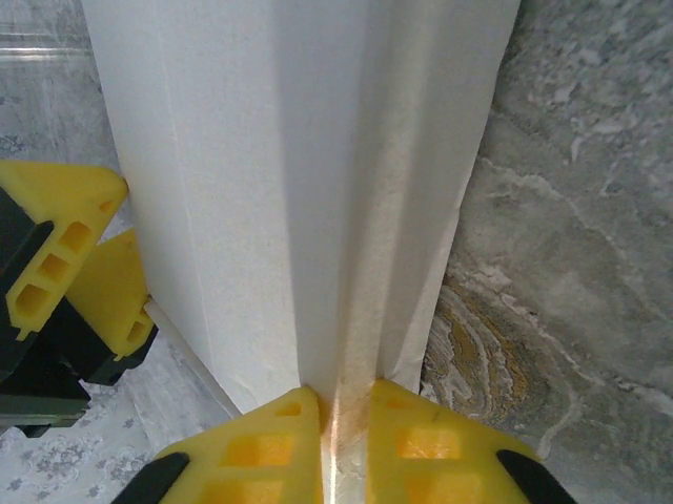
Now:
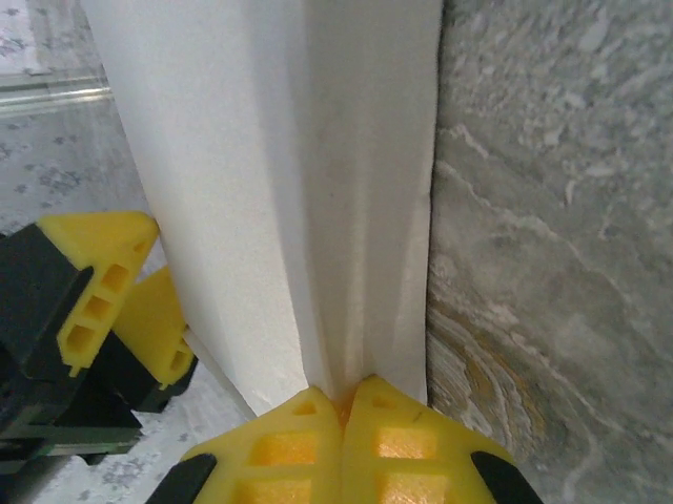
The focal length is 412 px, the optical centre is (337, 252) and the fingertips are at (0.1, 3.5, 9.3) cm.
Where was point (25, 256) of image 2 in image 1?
out of view
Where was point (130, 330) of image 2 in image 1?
[85, 294]
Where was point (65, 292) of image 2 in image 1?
[19, 247]
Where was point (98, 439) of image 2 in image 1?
[41, 410]
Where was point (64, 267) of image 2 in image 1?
[19, 219]
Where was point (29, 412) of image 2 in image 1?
out of view
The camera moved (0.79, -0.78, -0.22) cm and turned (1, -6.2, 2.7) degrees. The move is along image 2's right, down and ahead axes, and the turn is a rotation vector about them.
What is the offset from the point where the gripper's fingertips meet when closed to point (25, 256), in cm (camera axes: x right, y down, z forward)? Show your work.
In image 1: out of view, so can't triangulate
Depth ≈ 14.7 cm
Right of the camera ≈ -11.3 cm
Down from the camera ≈ 0.2 cm
Offset = (right, down, depth) - fingertips = (-11.3, 0.2, 14.7) - (0.1, 3.5, 9.3) = (-11.4, -3.3, 5.4) cm
Would closing now pinch that exact spot? no
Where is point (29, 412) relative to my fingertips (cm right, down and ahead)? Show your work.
In image 1: out of view, so can't triangulate
Depth ≈ 13.5 cm
Right of the camera = (x - centre x) * depth / focal length = (29 - 337) * 13.5 / 412 = -10.1 cm
Down from the camera = (y - centre y) * depth / focal length = (412 - 252) * 13.5 / 412 = 5.2 cm
Offset = (right, down, depth) - fingertips = (-10.1, 5.2, 13.5) - (0.1, 3.5, 9.3) = (-10.2, 1.7, 4.2) cm
Would closing now pinch that exact spot? no
